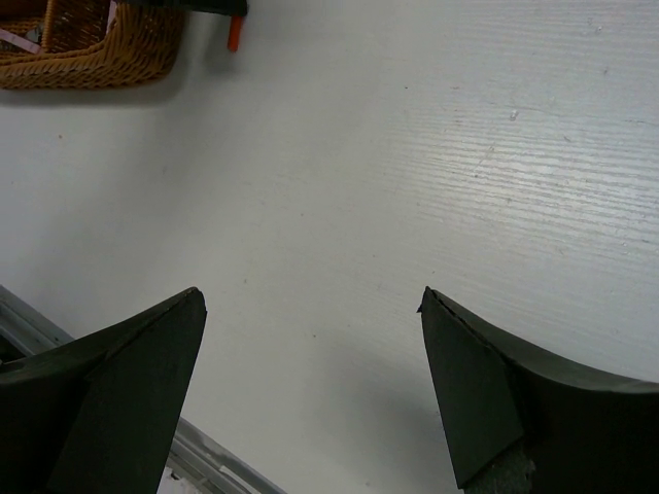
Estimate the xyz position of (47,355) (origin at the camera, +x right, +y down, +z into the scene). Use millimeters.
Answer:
(-59, 22, 84)

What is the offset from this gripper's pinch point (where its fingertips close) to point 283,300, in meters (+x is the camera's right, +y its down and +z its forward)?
(-0.028, 0.018, 0.151)

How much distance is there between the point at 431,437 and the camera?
24.1 cm

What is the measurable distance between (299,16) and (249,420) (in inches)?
12.36

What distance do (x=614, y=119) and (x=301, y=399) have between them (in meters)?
0.255

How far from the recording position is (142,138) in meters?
0.396

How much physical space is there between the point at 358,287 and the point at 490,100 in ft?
0.460

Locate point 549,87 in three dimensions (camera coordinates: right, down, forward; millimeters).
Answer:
(121, -91, 220)

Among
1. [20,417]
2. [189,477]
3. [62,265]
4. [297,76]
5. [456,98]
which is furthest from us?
[62,265]

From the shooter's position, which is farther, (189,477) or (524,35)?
(189,477)

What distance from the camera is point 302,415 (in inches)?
11.30

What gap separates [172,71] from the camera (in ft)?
1.244

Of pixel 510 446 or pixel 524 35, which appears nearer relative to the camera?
pixel 510 446

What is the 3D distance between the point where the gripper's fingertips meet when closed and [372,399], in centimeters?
14.1

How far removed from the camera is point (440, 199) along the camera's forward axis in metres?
0.247

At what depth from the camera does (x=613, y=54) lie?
0.207 metres

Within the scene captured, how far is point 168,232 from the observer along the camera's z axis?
36.9 centimetres

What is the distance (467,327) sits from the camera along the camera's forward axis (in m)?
0.104

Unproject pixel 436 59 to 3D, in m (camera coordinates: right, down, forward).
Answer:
(0.067, -0.123, 0.253)

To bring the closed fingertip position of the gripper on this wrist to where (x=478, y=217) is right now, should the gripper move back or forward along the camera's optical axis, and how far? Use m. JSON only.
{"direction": "forward", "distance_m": 0.086}

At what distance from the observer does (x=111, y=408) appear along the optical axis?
0.280 feet

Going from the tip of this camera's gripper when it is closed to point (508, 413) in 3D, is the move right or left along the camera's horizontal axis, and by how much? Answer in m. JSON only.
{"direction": "right", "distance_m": 0.041}

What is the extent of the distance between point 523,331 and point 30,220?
563 mm

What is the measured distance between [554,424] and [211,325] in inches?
12.01

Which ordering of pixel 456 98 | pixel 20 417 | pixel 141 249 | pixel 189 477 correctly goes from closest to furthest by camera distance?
pixel 20 417 < pixel 456 98 < pixel 189 477 < pixel 141 249

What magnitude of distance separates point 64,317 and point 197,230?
22.9 cm

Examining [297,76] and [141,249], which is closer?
[297,76]
